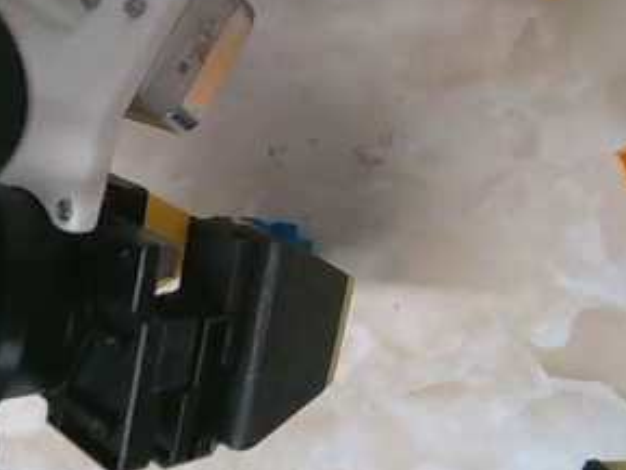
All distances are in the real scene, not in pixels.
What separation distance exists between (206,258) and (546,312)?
118 millimetres

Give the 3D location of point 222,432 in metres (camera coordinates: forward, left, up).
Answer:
(0.232, 0.025, -0.053)

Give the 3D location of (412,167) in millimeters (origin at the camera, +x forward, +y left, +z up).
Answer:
(300, -34, 24)

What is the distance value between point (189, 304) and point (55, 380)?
0.129ft

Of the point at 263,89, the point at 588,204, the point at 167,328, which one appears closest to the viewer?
the point at 167,328

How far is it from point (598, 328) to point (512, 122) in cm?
7.0

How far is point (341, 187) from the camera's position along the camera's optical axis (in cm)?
31.3

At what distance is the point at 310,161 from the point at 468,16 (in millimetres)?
76

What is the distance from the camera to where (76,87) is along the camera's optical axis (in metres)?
0.192

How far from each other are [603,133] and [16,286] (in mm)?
181

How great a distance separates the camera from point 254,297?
0.222 m

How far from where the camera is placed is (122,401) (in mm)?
206

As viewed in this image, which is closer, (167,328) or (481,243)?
(167,328)

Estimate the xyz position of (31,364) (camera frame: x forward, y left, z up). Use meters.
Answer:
(0.205, 0.069, -0.032)

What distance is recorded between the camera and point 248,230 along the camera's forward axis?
0.222 metres

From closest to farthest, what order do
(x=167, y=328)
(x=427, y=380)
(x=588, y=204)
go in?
(x=167, y=328)
(x=588, y=204)
(x=427, y=380)

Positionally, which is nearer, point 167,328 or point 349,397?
point 167,328

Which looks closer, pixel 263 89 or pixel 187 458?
pixel 187 458

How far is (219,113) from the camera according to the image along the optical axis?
337 mm

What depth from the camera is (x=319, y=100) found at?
31.7 centimetres

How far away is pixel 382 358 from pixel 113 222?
0.127 meters

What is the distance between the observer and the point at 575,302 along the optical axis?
27.7 cm

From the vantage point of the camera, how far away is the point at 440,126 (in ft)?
0.969
